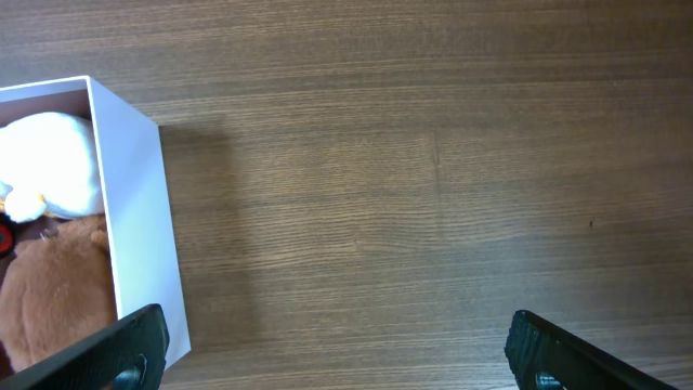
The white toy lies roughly 0.23 m from the fingertips.
